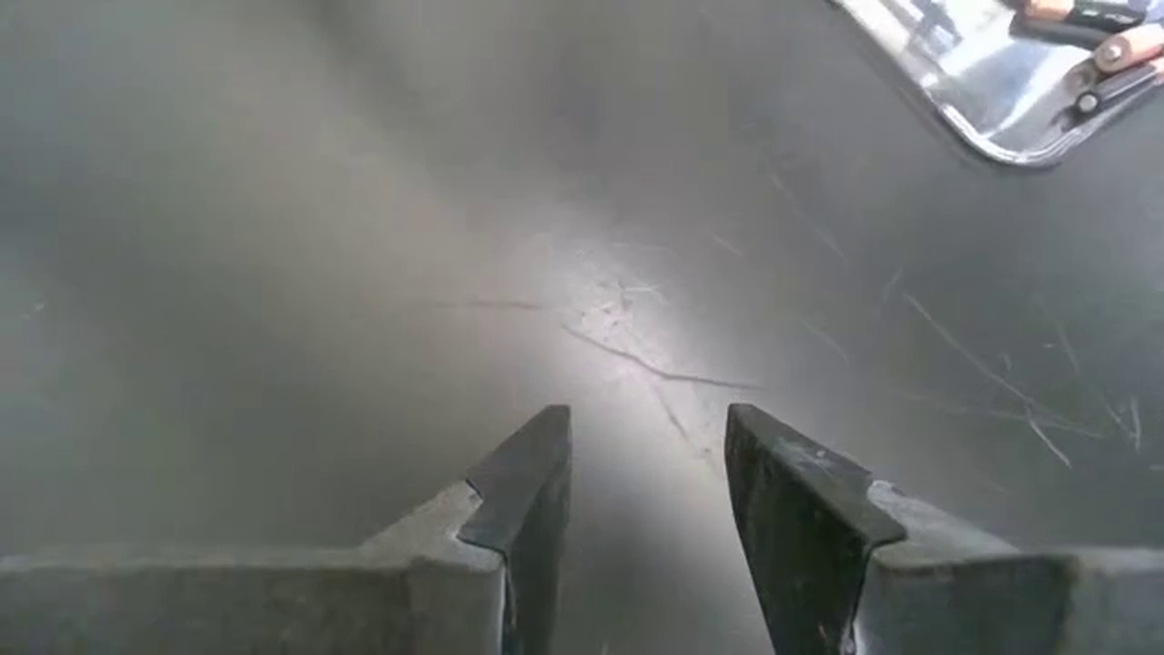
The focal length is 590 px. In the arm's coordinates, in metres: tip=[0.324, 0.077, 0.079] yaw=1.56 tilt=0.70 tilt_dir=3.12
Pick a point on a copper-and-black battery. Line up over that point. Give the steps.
Copper-and-black battery: pixel (1137, 79)
Where the gripper would land: (617, 477)
Offset right in the image ≈ 0.224 m
Offset up in the image ≈ 0.167 m
Image right, in the arm's axes = (cos(yaw), sin(yaw)) = (cos(1.56), sin(1.56)) = (0.011, 1.000)
Image up, in the arm's axes = (-sin(yaw), cos(yaw)) = (-1.000, 0.011)
Move = offset right * image right + offset up * image up = 0.224 * (0.011, 1.000) + 0.167 * (-1.000, 0.011) = (-0.165, 0.226) m
Goal = tip + move = (0.324, 0.077) + (-0.165, 0.226) = (0.159, 0.303) m
Length of the move = sqrt((-0.165)^2 + 0.226^2) = 0.280 m
Lined up before moving (within 0.02 m)? 0.280 >= 0.02, so no
